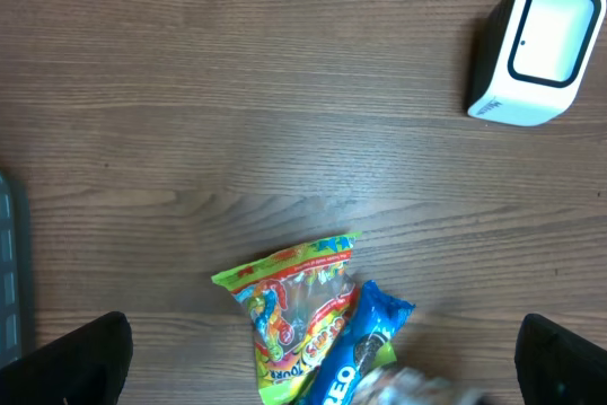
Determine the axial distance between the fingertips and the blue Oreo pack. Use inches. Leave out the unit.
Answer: 7.3
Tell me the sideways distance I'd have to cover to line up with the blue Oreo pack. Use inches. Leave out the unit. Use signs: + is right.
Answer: +2.2
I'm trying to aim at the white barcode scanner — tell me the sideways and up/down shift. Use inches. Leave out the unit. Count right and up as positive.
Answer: [+8.2, +2.7]
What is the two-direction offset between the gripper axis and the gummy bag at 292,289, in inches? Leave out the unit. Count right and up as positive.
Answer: [-0.9, -5.6]
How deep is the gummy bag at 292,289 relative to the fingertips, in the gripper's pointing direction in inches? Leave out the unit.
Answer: 7.5
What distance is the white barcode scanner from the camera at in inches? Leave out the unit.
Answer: 13.3
